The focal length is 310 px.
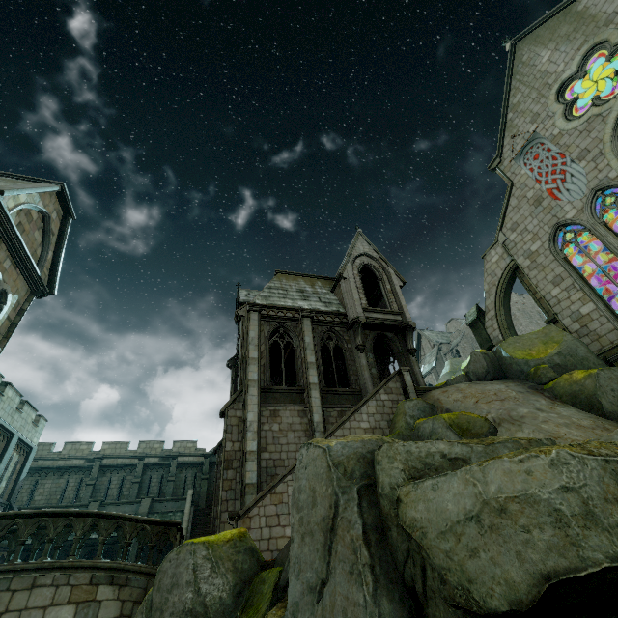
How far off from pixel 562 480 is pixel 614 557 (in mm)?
607

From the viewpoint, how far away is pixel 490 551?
326 cm

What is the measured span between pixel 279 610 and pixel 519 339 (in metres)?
15.6

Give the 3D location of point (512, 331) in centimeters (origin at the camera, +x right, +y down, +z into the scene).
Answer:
(1268, 142, 1928)

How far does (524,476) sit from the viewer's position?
10.6 ft

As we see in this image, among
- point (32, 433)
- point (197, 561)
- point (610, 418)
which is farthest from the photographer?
point (32, 433)

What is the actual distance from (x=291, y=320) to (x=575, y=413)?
1403 cm

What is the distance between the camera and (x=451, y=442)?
5113 mm

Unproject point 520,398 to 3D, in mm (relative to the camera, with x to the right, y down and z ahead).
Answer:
(8178, 3446, 11922)

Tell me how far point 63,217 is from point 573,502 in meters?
24.2

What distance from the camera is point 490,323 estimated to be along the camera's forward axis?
20.5 meters

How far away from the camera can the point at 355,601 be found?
14.5 feet

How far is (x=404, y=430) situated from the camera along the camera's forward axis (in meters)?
12.9

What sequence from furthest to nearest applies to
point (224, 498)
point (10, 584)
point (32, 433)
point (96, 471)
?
point (96, 471) → point (32, 433) → point (224, 498) → point (10, 584)

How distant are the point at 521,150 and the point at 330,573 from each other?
24.4m

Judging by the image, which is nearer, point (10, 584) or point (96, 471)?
point (10, 584)

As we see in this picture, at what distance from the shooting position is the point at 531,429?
958 cm

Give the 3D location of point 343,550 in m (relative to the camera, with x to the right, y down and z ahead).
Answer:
(0.55, 3.88, 4.95)

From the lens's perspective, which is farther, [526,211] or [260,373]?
[526,211]

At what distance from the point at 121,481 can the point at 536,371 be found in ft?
106

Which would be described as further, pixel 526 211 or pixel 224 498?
pixel 526 211

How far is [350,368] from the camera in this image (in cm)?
1892

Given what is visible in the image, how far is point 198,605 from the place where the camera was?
6.55 meters
